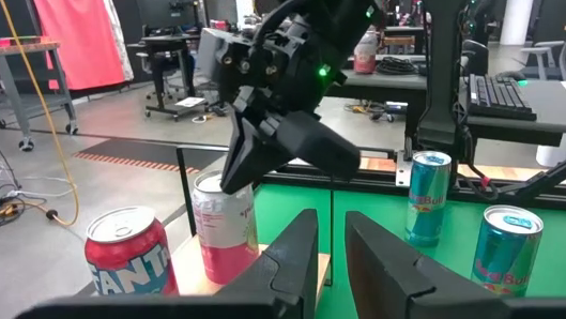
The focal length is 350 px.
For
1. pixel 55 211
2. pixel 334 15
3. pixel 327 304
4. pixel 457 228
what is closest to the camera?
pixel 334 15

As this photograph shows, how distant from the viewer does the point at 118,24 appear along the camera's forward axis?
207.00 inches

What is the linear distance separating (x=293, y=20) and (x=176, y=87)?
15.538 feet

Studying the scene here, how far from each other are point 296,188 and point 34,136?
4.269m

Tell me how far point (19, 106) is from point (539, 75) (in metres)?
4.983

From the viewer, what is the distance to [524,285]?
33.0 centimetres

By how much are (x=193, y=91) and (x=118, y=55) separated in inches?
65.17

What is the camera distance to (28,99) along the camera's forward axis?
374.0 cm

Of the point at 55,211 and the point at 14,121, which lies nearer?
the point at 55,211

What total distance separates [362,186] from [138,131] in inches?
143.68

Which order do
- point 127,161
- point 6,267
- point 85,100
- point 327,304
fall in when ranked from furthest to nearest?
point 85,100 > point 127,161 > point 6,267 > point 327,304

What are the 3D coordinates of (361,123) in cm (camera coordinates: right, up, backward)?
(81.2, 37.0, -356.1)

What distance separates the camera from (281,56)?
0.272 meters

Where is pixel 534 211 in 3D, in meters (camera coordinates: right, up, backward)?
(0.429, -0.089, -0.565)

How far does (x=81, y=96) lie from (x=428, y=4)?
222.57 inches

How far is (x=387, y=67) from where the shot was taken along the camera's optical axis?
1.057m

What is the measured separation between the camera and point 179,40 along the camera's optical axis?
3825 mm

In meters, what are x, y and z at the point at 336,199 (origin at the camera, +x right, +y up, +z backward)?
(0.102, -0.076, -0.652)

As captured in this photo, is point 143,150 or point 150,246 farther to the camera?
point 143,150

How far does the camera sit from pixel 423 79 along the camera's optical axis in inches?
37.42

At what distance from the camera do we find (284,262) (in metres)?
0.069

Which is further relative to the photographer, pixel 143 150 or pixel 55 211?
pixel 143 150

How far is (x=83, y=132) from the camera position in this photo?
3932 millimetres
